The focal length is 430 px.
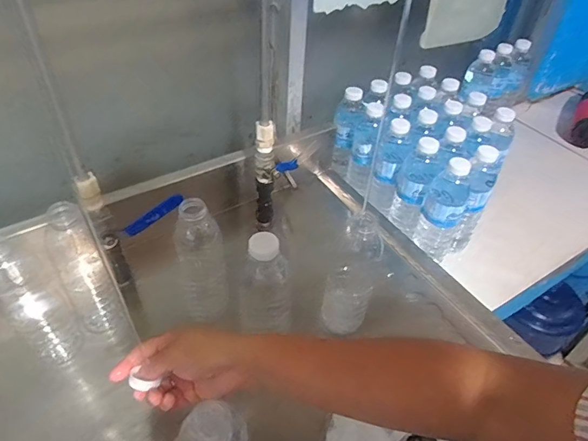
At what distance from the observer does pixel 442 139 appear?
699 millimetres

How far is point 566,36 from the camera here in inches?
41.24

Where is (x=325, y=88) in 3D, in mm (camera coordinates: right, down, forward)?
(65, -271, 886)

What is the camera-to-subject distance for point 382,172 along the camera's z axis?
29.25 inches

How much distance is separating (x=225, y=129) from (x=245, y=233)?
7.39 inches

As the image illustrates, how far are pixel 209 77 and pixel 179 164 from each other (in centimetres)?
15.5

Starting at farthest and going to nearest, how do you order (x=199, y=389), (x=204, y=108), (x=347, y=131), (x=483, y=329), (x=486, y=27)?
(x=486, y=27)
(x=347, y=131)
(x=204, y=108)
(x=483, y=329)
(x=199, y=389)

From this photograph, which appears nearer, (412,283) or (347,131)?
(412,283)

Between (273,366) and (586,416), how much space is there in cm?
24.1

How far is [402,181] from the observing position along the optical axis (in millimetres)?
710

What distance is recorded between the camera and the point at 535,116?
111.6 cm

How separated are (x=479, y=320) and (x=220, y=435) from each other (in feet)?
1.455

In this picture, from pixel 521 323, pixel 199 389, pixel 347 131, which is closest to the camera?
pixel 199 389

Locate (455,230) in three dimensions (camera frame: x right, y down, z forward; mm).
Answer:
(280, 17, 746)

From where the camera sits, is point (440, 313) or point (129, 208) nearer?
point (440, 313)

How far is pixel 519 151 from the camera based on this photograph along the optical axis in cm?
105.8

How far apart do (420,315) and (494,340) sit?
104mm

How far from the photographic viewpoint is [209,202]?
0.763 m

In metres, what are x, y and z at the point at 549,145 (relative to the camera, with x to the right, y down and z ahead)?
(0.607, -0.178, 1.023)

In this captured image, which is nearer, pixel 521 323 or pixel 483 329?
pixel 483 329

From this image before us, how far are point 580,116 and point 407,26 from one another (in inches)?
20.19

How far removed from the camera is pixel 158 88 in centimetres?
69.3

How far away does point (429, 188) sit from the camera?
2.293 ft
